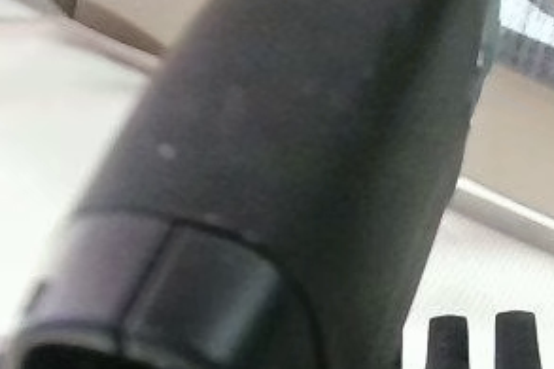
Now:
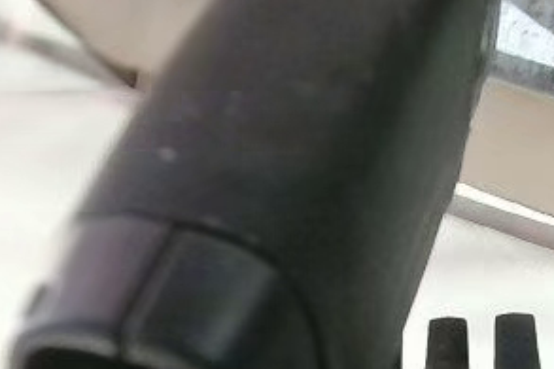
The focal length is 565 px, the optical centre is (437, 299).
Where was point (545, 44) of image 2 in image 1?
[514, 6]
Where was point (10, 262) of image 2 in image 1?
out of view
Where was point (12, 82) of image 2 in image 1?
out of view
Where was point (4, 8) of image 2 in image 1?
out of view
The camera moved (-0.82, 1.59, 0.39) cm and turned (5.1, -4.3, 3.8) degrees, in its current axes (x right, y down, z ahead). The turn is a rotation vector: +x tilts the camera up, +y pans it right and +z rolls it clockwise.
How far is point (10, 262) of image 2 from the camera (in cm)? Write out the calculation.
Same point in image 1: out of view, so can't triangulate
Estimated depth ≈ 34.3 cm
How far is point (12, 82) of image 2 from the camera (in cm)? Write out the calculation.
Same point in image 1: out of view, so can't triangulate
Estimated depth ≈ 41.1 cm
